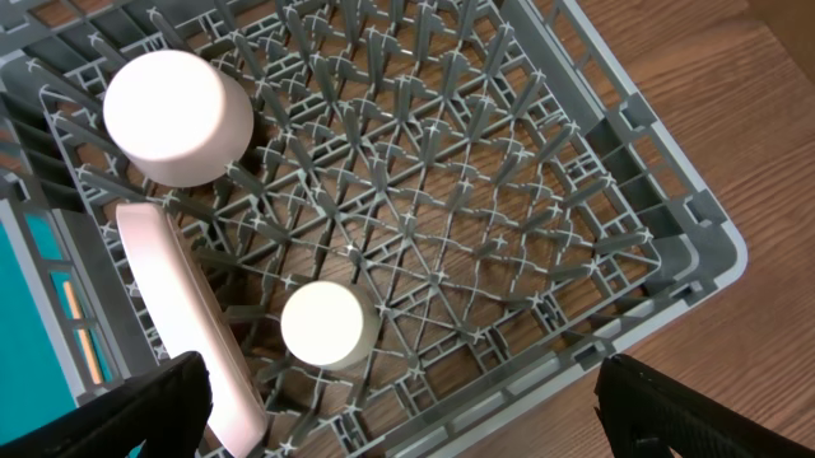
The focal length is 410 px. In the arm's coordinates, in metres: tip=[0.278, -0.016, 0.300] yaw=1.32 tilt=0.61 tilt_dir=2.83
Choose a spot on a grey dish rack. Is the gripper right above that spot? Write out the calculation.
Grey dish rack: at (439, 154)
Going straight down, the gripper lands at: (390, 320)
Offset right in the image ≈ 0.047 m
Offset up in the image ≈ 0.164 m
Image right, in the arm's axes = (cos(yaw), sin(yaw)) = (cos(1.32), sin(1.32)) = (0.248, 0.969)
Image up, in the arm's axes = (-sin(yaw), cos(yaw)) = (-0.969, 0.248)
Move = offset right * image right + offset up * image up = 0.047 * (0.248, 0.969) + 0.164 * (-0.969, 0.248) = (-0.147, 0.086) m
New position = tip + move = (0.278, -0.016) + (-0.147, 0.086) = (0.131, 0.070) m
Length of the move = sqrt((-0.147)^2 + 0.086^2) = 0.170 m
Lined up (within 0.02 m)? 0.170 >= 0.02, so no
